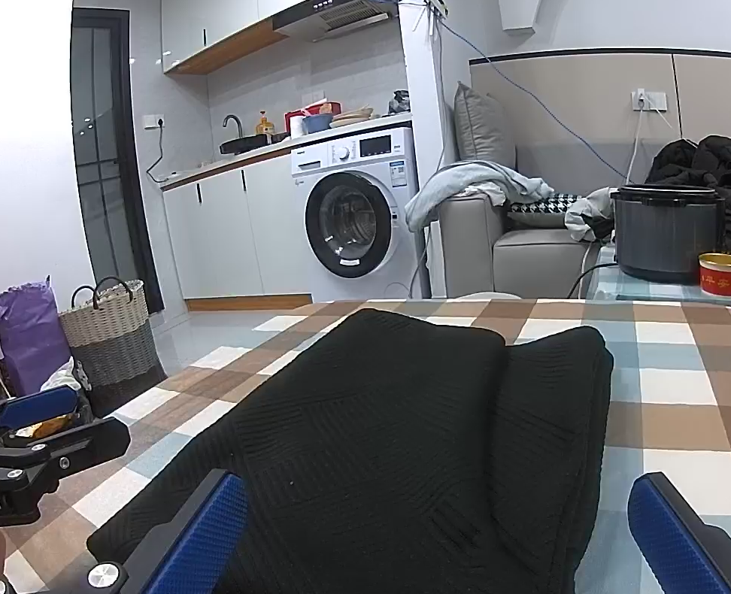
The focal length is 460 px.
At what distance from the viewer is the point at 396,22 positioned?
2.337 metres

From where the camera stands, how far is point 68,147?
169.2 centimetres

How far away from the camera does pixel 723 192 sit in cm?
98.5

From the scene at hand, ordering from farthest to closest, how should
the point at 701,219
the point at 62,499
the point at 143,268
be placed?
the point at 143,268 → the point at 701,219 → the point at 62,499

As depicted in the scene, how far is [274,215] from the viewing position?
251.8 cm

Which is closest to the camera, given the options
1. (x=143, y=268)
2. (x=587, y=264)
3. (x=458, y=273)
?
(x=587, y=264)

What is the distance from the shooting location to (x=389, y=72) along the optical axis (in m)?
2.431

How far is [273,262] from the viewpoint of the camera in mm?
2620

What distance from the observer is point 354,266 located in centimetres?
219.3

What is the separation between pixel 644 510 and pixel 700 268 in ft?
3.187

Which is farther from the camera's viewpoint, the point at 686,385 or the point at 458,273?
the point at 458,273

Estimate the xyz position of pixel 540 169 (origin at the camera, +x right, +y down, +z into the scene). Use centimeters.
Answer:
(89.3, -68.9, 221.9)

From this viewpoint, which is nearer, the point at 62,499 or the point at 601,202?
the point at 62,499

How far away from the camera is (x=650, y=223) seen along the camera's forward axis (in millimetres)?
903

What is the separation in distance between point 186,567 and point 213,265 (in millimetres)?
2991

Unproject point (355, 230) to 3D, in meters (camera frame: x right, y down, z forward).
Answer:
(-0.054, -0.329, 2.256)

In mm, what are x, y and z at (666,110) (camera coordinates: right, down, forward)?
(1511, -1037, 1870)

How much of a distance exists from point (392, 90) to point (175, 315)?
80.15 inches

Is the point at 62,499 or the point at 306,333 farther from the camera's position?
the point at 306,333

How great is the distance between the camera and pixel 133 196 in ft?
9.040

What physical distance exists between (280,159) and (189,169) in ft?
3.530

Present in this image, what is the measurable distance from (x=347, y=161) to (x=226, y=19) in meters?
1.498

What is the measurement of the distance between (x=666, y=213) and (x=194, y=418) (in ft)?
3.292
